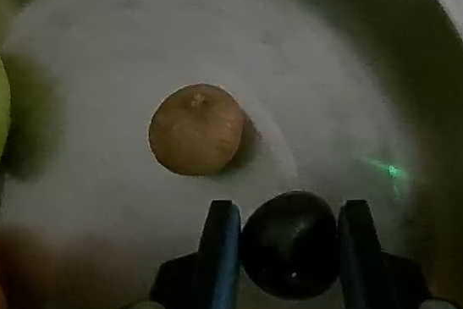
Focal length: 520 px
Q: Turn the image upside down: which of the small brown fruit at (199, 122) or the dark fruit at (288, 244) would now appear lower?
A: the small brown fruit
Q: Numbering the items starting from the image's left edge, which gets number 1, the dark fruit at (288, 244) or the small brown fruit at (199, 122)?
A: the small brown fruit
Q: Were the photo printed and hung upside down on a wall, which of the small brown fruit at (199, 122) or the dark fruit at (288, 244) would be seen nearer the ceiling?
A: the dark fruit
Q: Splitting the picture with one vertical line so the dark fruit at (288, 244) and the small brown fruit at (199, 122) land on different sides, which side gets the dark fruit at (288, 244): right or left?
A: right
